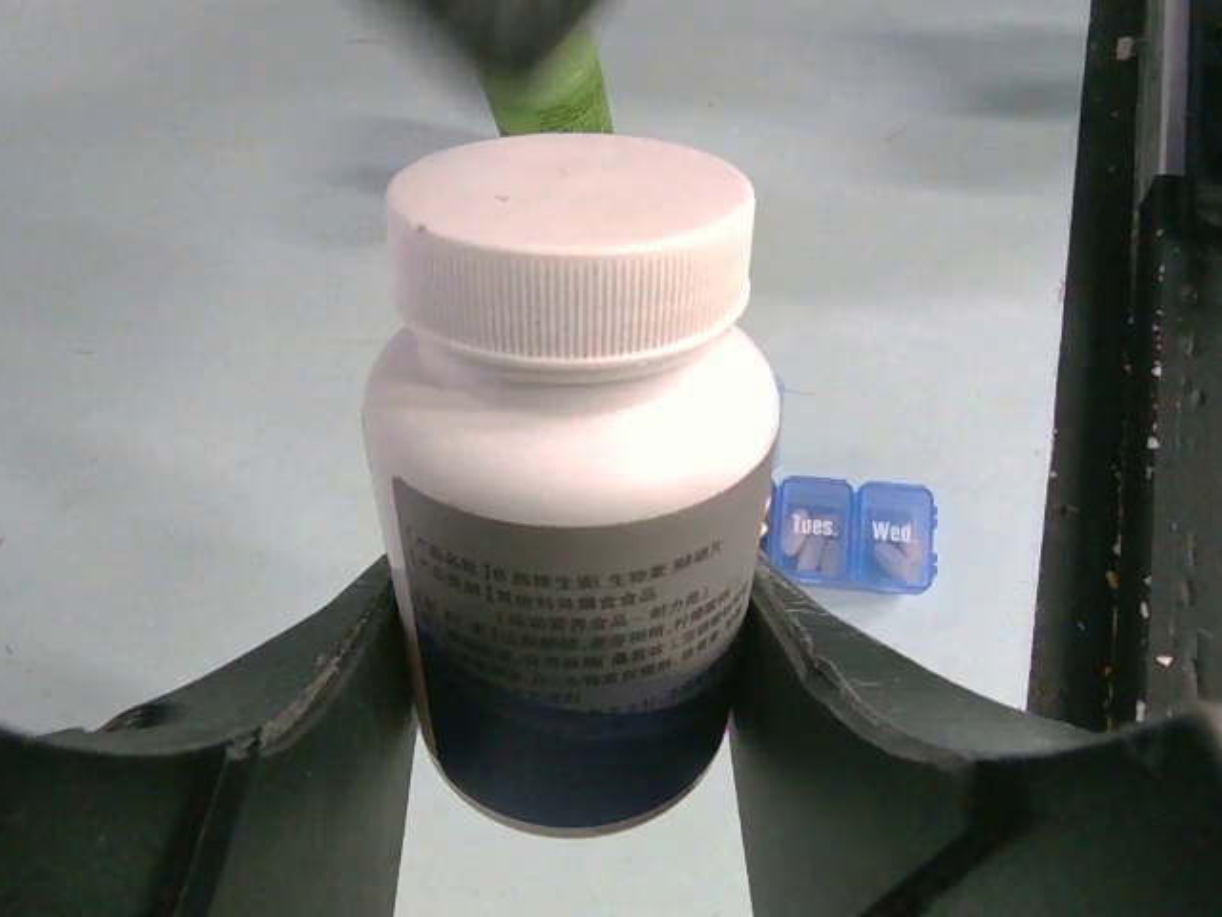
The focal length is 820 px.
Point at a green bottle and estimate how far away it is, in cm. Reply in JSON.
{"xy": [554, 100], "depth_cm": 32.9}
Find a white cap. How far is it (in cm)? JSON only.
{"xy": [571, 237], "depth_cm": 7.4}
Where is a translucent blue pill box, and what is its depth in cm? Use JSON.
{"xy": [846, 533], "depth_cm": 30.5}
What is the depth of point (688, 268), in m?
0.076
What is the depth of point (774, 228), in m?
0.386
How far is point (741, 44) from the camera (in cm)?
43.4
